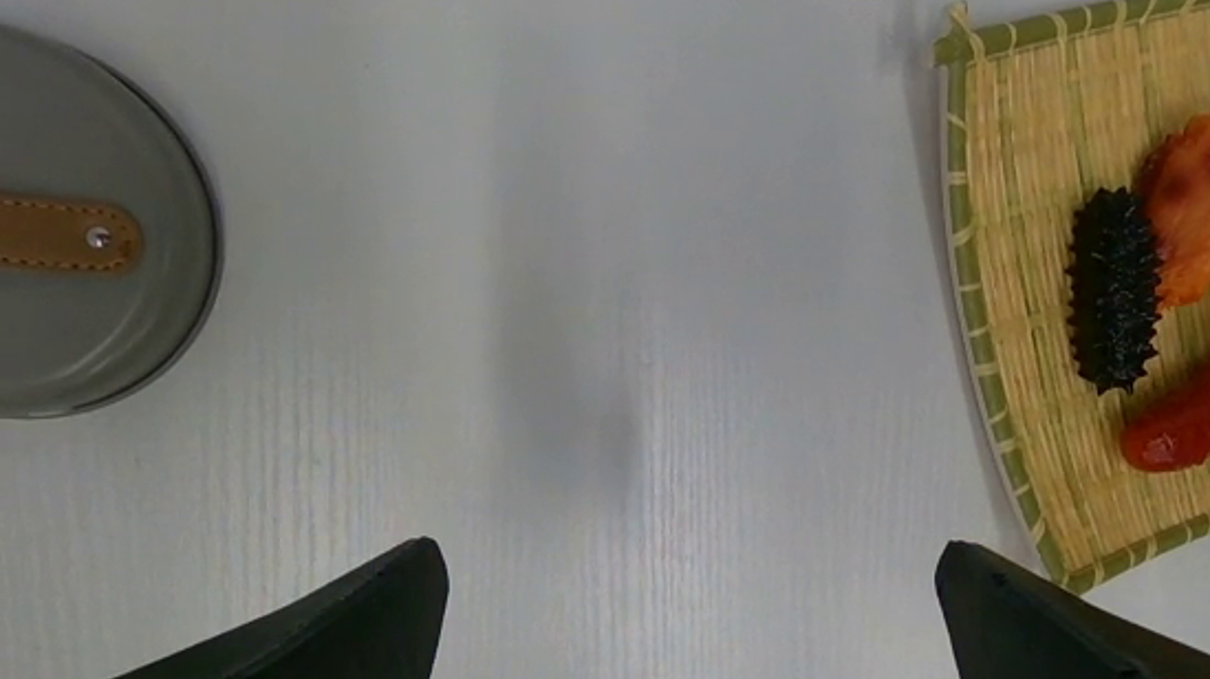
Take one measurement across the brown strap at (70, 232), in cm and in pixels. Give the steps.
Real size ≈ 1.8 cm
Edge pixels: (68, 269), (72, 201)
Size in the image = √((72 − 68)² + (269 − 201)²) = 68 px
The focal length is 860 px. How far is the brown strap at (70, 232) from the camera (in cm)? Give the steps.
Distance = focal length × real size / size in the image = 860 × 1.8 / 68 = 22.8 cm
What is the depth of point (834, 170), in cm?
30.4
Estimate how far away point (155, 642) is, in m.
0.268
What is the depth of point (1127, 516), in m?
0.341
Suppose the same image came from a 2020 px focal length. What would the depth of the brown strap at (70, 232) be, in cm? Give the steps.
Distance = focal length × real size / size in the image = 2020 × 1.8 / 68 = 53.5 cm
